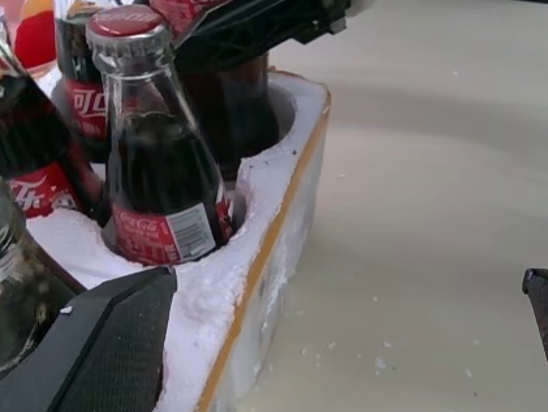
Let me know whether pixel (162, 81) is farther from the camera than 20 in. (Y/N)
N
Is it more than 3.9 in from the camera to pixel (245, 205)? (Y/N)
Y
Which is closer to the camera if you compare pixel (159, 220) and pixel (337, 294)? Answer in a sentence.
It's pixel (159, 220).
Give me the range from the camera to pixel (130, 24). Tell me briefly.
Around 7.1 in.
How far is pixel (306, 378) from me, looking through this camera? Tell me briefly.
Somewhere near 10.7 in.
